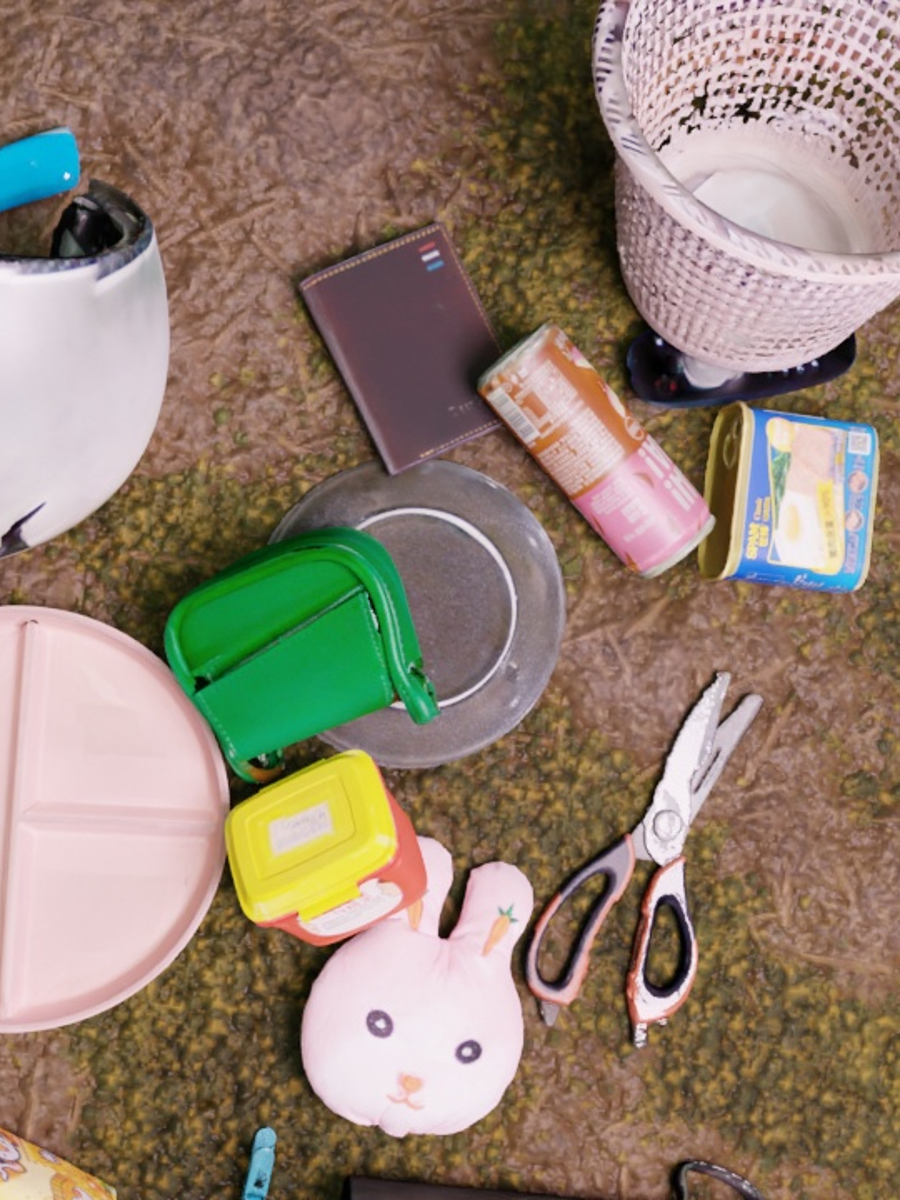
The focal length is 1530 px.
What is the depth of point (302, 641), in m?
0.787
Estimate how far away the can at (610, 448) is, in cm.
85.5
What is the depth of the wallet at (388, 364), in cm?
87.0
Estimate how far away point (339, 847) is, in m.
0.774
